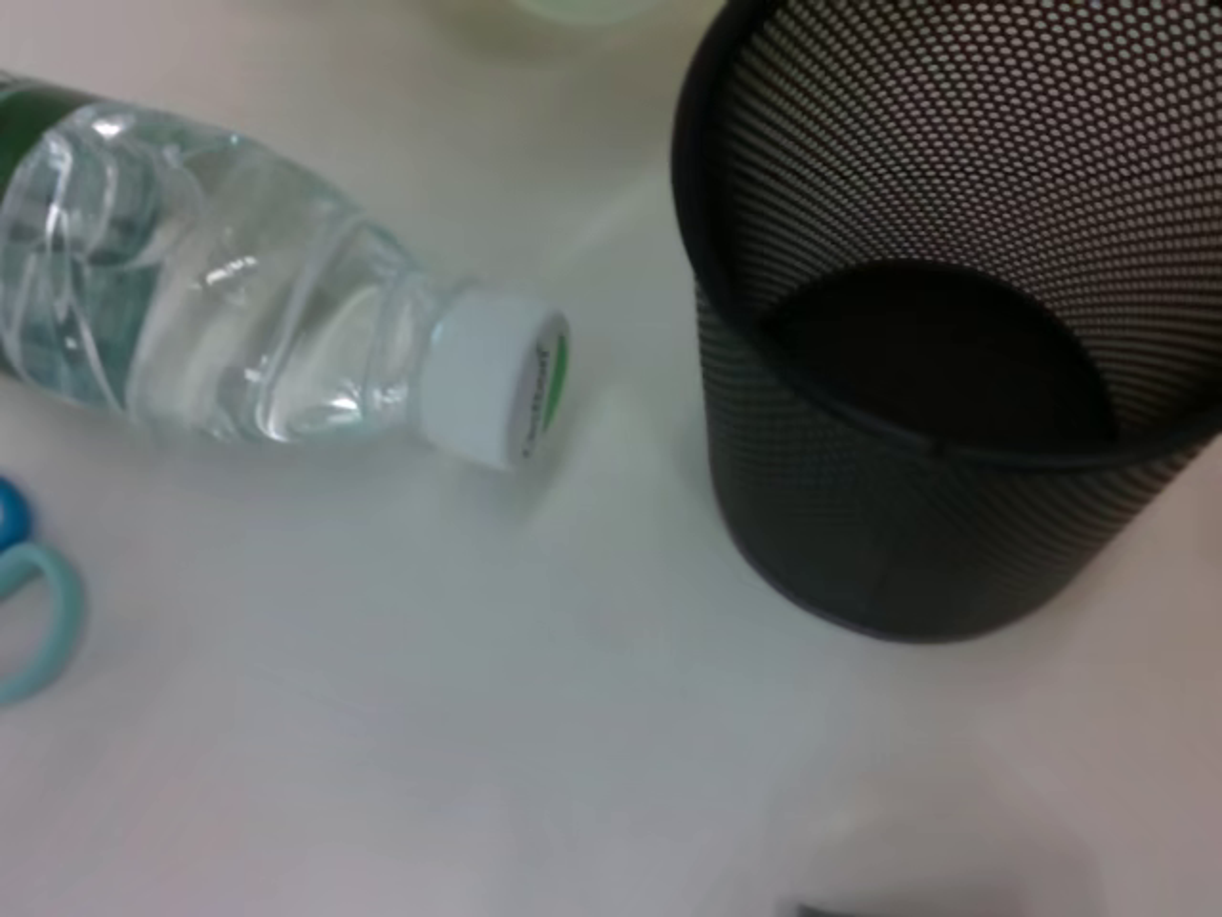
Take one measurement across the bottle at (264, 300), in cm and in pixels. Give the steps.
Physical span ≈ 5.3 cm
Endpoints: (231, 439), (297, 166)
Span in pixels = √((297 - 231)² + (439 - 166)²) = 281 px
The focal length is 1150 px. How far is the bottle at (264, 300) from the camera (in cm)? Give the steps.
Depth = focal length · physical span / span in pixels = 1150 · 5.3 / 281 = 21.7 cm
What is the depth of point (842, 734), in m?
0.218
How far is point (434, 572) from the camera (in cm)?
23.8
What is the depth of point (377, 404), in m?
0.215
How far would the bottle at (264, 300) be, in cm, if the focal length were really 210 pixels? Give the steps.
Depth = focal length · physical span / span in pixels = 210 · 5.3 / 281 = 4.0 cm
